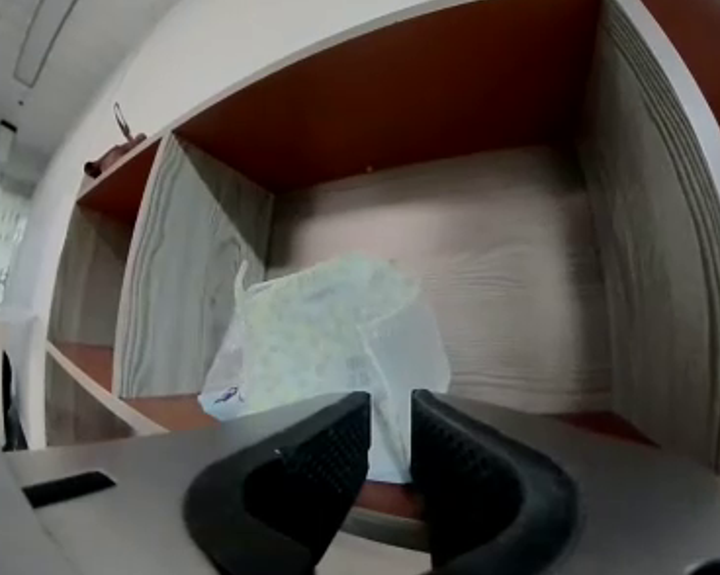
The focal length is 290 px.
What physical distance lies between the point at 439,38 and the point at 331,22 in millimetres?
338

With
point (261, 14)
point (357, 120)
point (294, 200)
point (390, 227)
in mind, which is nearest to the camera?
point (357, 120)

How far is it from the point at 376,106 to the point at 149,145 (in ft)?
0.68

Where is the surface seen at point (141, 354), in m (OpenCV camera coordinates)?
(-0.155, 0.052, 0.188)

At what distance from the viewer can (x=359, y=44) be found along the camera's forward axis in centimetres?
12.7

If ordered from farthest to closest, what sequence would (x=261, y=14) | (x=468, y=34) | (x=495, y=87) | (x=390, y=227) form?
(x=261, y=14), (x=390, y=227), (x=495, y=87), (x=468, y=34)

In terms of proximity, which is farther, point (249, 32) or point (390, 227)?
point (249, 32)

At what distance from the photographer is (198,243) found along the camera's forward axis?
0.23 meters

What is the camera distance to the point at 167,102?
20.17 inches

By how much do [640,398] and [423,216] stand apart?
0.19 meters

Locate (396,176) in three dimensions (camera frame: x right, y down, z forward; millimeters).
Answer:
(32, -98, 248)

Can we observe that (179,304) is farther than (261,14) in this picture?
No

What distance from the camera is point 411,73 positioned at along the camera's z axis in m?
0.14

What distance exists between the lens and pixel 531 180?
0.20 metres

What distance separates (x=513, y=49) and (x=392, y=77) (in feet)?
0.24

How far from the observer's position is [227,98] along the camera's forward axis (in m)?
0.17

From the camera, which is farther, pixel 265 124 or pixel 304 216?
pixel 304 216

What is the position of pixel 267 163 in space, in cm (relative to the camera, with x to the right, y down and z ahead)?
(-8.7, -11.1, 24.9)

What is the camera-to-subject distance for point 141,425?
6.01 inches

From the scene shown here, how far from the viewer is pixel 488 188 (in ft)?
0.69

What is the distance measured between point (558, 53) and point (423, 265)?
0.561ft

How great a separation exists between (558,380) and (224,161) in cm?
32.2

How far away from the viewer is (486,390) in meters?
0.20
